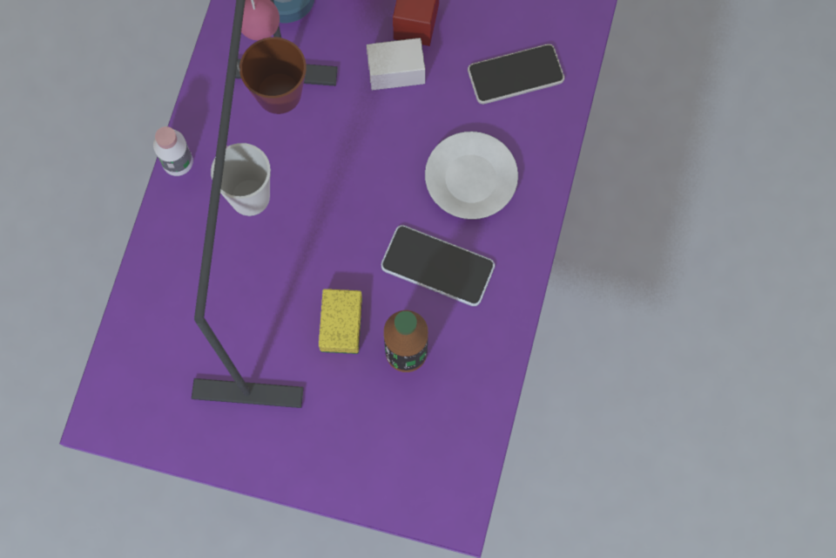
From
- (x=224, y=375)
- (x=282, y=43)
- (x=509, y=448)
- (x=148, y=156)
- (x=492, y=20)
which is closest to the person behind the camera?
(x=282, y=43)

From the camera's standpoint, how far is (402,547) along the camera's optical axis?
8.527 feet

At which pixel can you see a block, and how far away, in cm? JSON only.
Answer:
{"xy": [395, 64], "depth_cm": 197.2}

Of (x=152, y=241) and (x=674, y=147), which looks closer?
(x=152, y=241)

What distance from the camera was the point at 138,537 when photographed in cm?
260.3

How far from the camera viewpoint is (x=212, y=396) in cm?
187.2

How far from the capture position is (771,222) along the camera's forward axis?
9.154 ft

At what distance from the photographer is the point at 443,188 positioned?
1.97 m

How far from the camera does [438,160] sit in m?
1.97

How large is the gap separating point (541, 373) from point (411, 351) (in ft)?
3.17

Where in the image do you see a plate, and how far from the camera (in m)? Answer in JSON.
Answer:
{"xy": [471, 175], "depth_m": 1.975}

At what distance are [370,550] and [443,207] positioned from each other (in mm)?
932

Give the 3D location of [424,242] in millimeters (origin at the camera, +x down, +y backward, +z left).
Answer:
(-54, -1941, -10)

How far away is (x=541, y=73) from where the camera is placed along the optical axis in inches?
79.43

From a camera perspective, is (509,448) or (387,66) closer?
(387,66)

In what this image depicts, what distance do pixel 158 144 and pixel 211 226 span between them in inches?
17.99

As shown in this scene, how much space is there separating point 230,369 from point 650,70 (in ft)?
5.03

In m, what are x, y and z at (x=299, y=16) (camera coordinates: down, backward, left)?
(-0.413, -2.036, 0.187)

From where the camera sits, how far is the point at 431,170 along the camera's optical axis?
6.444ft
